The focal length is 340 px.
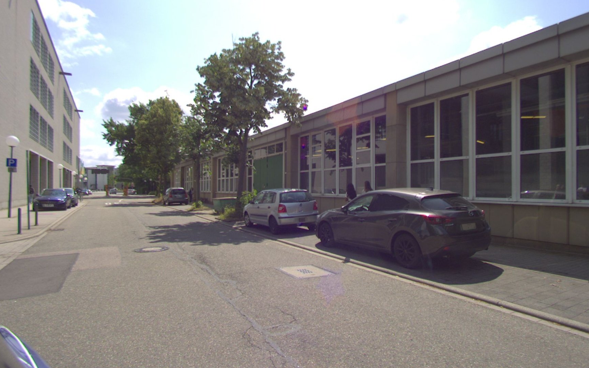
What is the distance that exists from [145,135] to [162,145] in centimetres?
187

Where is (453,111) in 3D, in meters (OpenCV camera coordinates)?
(5.44, -2.41, 11.61)

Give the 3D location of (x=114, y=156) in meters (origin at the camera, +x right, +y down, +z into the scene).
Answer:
(-36.29, -5.40, 68.91)

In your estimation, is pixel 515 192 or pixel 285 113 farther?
pixel 285 113

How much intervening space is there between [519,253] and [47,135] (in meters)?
49.3

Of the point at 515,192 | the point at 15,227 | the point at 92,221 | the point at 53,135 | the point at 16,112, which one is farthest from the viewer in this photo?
the point at 53,135

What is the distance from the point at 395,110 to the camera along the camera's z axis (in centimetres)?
1144

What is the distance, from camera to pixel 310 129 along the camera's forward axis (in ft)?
54.7

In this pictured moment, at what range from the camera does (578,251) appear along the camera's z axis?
7261mm

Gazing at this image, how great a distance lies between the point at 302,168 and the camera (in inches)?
725

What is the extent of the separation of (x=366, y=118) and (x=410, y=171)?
2.99 meters

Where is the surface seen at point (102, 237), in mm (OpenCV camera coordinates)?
(-5943, 1616, 10623)

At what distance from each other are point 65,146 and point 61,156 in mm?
5936

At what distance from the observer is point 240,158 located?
16.4 meters

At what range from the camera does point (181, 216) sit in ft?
62.8

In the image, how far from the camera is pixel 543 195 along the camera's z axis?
9110 millimetres

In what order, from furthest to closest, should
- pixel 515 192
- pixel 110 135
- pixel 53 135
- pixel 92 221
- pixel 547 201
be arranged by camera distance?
pixel 110 135 > pixel 53 135 > pixel 92 221 > pixel 515 192 > pixel 547 201

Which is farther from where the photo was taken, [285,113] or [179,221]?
[179,221]

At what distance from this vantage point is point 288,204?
10.9 m

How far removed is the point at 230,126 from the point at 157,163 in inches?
974

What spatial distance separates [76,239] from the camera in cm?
1037

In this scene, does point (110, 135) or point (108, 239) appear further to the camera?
point (110, 135)

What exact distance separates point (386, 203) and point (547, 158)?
882 cm
